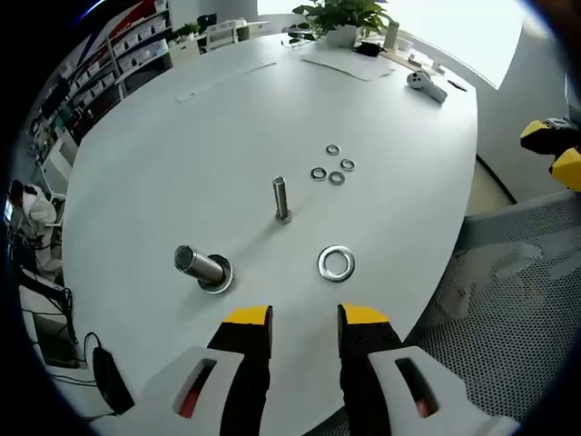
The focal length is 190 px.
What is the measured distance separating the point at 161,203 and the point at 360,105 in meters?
0.388

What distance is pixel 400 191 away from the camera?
8.92 inches

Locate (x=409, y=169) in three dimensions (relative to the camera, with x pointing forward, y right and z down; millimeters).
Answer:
(246, 163, -75)

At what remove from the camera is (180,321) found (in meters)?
0.149

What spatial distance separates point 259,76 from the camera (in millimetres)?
383

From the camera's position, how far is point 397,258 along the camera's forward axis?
7.33 inches

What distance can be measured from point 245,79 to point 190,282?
47.1 centimetres

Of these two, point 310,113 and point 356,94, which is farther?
point 356,94

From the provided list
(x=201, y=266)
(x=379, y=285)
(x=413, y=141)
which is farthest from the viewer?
(x=413, y=141)

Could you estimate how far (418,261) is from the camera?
0.604 ft

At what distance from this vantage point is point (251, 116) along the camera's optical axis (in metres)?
0.291

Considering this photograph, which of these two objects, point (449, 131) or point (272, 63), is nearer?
point (449, 131)

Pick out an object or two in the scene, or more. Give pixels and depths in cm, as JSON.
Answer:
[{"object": "thicker bolt", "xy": [201, 267], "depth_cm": 12.5}, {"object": "slim stud", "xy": [280, 199], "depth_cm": 17.0}]

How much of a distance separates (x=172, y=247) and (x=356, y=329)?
0.205 meters

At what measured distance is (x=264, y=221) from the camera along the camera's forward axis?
203 millimetres

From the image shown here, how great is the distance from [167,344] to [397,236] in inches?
11.19

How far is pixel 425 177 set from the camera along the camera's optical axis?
0.240 m

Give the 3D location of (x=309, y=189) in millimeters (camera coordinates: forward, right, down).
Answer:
(223, 10, -35)
